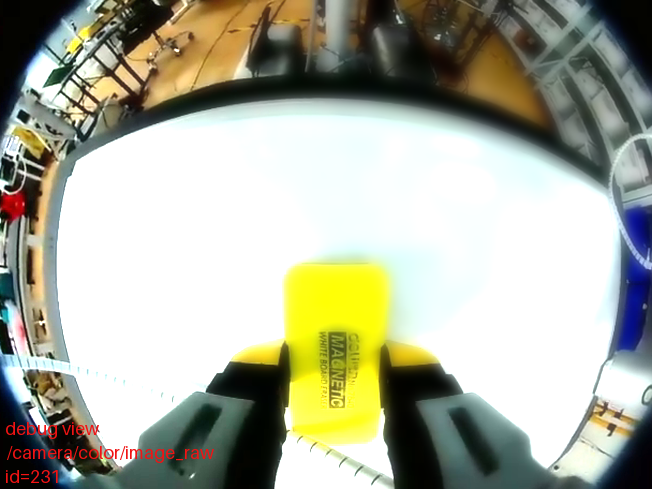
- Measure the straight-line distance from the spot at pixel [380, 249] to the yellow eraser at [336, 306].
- 5.1 cm
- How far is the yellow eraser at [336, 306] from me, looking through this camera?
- 9.3 cm
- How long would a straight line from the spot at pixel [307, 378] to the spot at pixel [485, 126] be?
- 21.8 cm
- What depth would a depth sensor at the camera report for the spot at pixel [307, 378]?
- 9.0 cm
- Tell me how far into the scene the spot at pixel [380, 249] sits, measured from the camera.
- 12.9 cm
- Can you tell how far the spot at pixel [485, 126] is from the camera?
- 13.4 cm
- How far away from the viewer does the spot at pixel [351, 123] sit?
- 13.7 cm
